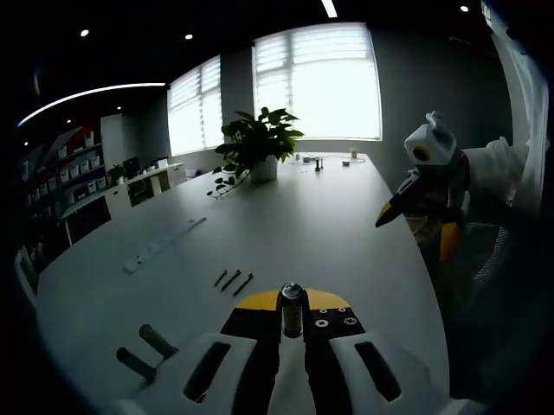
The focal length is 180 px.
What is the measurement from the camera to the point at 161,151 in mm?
3575

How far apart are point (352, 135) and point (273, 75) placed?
145.5 cm

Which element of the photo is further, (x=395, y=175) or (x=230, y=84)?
(x=230, y=84)

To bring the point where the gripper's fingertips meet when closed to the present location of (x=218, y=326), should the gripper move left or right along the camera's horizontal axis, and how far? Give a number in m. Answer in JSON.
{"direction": "left", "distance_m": 0.098}

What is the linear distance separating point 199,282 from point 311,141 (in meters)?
2.376

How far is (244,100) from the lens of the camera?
239.8 cm

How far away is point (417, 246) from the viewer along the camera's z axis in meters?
0.314

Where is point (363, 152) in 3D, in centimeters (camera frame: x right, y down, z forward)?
(96.5, -75.6, 215.8)

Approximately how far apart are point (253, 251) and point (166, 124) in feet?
14.793

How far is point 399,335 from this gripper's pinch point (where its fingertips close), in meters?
0.173

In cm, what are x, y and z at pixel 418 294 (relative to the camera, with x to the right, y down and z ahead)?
(20.0, 13.0, 20.8)

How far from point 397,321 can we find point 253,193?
2.107 ft

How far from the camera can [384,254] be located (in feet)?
1.025

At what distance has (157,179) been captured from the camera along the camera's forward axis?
278.0 cm

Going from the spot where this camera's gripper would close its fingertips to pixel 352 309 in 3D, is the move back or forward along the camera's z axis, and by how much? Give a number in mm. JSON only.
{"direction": "forward", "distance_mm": 99}

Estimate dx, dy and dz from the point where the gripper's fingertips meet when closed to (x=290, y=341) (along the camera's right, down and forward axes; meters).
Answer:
(-0.002, 0.099, 0.063)

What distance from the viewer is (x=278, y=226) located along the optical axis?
0.450 metres

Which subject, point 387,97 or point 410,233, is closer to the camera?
point 410,233

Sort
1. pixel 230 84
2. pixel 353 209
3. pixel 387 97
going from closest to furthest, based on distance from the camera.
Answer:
pixel 353 209 < pixel 387 97 < pixel 230 84

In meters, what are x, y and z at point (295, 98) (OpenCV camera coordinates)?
(0.094, -1.564, 2.195)

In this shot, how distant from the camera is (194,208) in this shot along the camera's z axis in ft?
1.985

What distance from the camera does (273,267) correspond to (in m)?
0.312

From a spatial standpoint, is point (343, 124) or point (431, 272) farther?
point (343, 124)

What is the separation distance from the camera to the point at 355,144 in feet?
7.087

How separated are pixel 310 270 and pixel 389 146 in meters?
2.308

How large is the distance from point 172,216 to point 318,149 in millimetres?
2150

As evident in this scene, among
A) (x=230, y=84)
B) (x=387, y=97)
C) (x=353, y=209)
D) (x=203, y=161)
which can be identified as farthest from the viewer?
(x=203, y=161)
